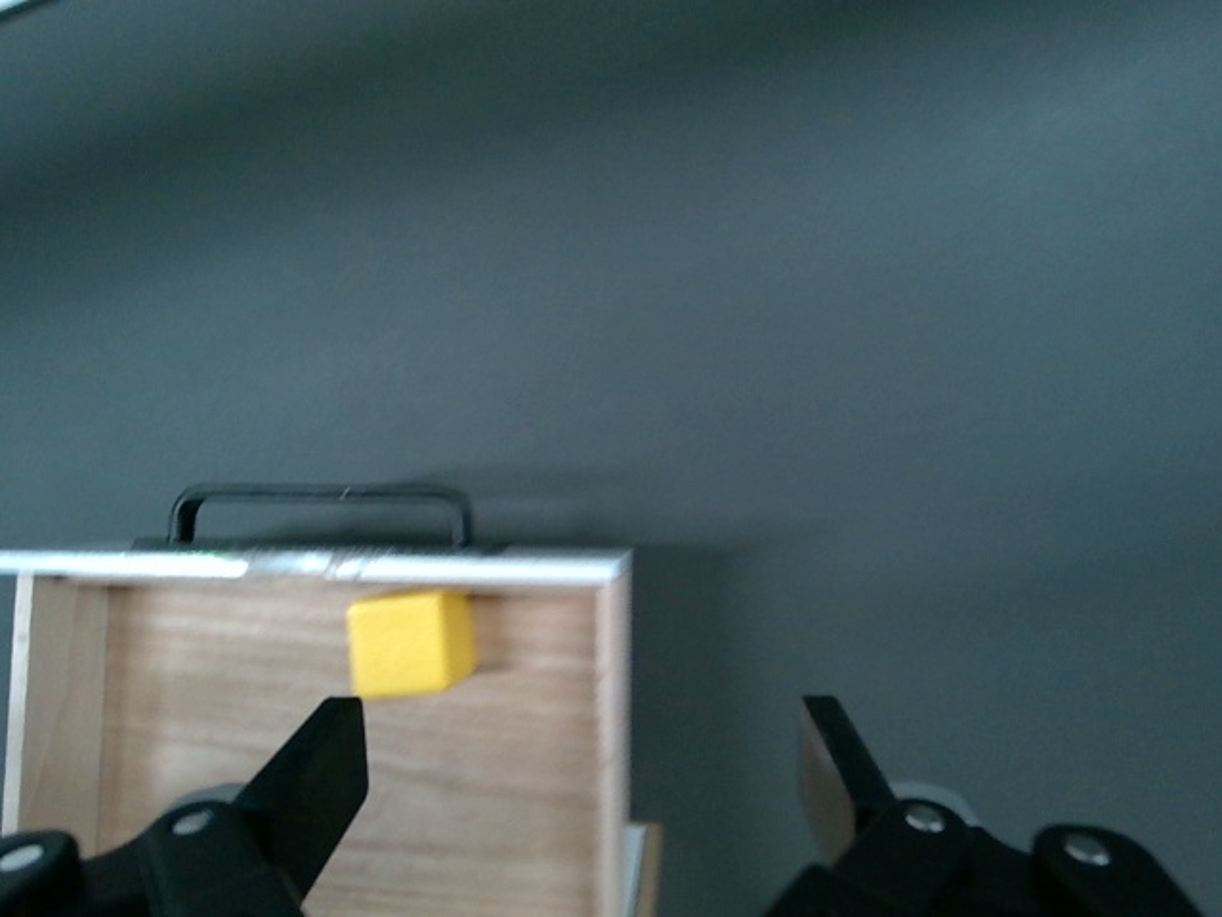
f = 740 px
**Question:** Confirm or deny: the block is wider than 0.04 m. (yes/no)
**Answer:** yes

**Question:** Can you tell me whether the handle or the block is closer to the camera?
**Answer:** the block

**Question:** Based on this photo, what's the distance between the handle at (323, 491) and the block at (411, 644)? Give it in m.
**Answer:** 0.177 m

